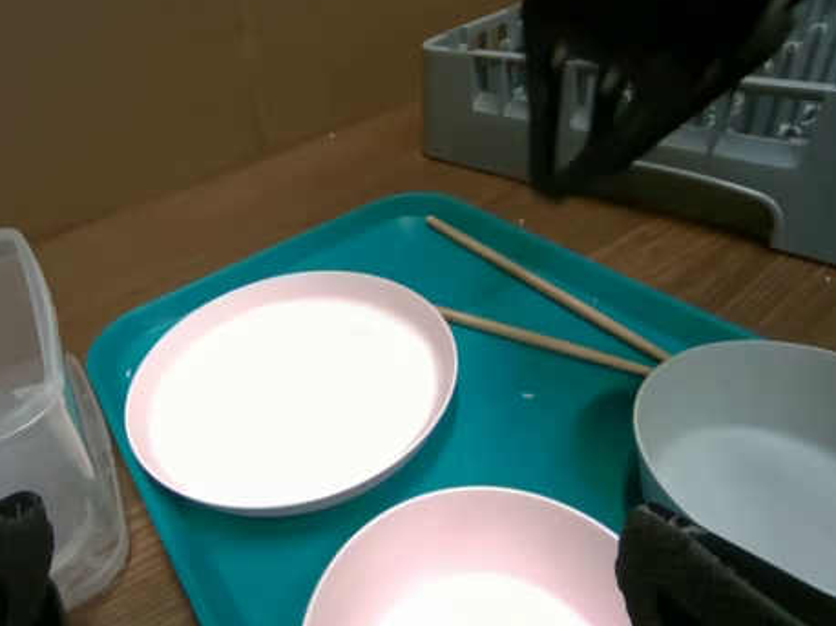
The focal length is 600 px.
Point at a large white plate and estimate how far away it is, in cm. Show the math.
Location: (292, 386)
Opposite edges: (128, 435), (455, 353)
Apparent span = sqrt((455 - 128)**2 + (435 - 353)**2) = 337 px
Actual span ~ 18.2 cm
Distance from the camera = focal length * actual span / apparent span = 600 * 18.2 / 337 = 32.4 cm
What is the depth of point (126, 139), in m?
0.576
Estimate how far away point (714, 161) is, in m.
0.396
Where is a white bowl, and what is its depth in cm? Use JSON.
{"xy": [479, 566], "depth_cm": 22.7}
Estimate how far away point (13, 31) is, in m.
0.490
